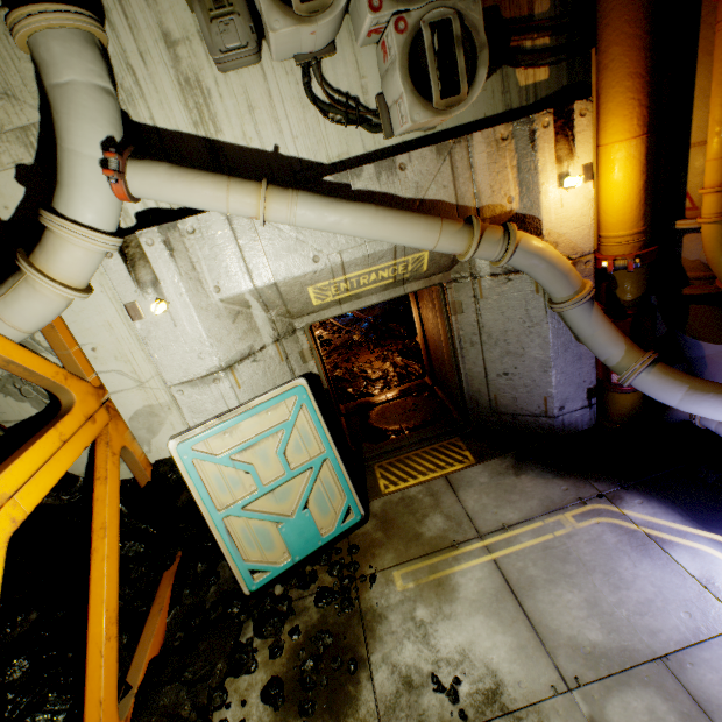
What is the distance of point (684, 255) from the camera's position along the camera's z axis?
171 inches

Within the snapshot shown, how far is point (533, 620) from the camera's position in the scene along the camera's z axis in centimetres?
340

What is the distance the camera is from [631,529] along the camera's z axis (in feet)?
12.8

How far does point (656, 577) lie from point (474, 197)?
13.4ft

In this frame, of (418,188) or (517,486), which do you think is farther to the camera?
(517,486)

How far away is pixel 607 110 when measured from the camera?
3.78 metres

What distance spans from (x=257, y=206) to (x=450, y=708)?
4555 millimetres

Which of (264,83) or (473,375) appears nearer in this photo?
(264,83)

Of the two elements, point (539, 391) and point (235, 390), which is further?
point (539, 391)

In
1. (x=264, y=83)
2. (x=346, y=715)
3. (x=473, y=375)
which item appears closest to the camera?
(x=346, y=715)

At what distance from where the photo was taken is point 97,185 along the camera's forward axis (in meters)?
3.12

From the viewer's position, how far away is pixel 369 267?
169 inches

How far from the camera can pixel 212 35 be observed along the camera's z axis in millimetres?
3110

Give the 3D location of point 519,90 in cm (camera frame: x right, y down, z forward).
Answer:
(170, -290, 401)

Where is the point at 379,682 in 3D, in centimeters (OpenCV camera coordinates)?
(15, 281, 327)

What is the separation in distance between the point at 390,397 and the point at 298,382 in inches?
124

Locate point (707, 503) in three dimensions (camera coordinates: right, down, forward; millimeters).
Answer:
(3615, 1488, 3947)

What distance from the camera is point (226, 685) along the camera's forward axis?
3565 millimetres

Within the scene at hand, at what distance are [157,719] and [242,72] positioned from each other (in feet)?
19.7

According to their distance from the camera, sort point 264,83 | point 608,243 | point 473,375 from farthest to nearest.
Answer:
point 473,375, point 608,243, point 264,83

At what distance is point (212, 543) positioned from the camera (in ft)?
16.6

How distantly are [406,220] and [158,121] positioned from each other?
258 cm

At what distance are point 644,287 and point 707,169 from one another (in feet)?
4.21
